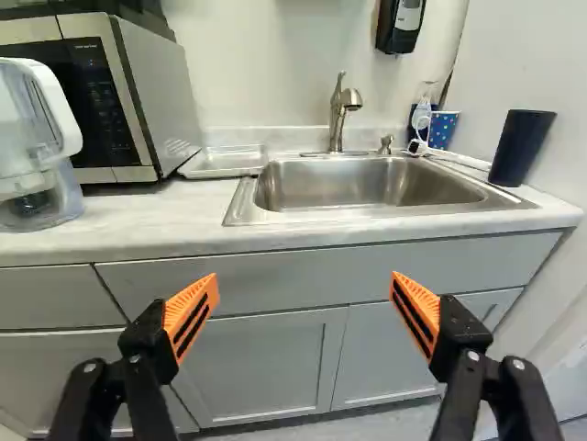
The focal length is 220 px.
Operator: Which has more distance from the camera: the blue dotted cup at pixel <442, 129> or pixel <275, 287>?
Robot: Looks like the blue dotted cup at pixel <442, 129>.
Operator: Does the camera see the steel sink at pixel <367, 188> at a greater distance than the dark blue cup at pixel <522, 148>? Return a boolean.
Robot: true
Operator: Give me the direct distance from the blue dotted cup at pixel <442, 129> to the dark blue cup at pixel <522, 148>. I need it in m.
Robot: Best guess: 0.309 meters.
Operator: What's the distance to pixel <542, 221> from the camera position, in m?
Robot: Looks like 0.422 meters.
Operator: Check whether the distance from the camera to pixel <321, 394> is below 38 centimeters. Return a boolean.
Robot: false
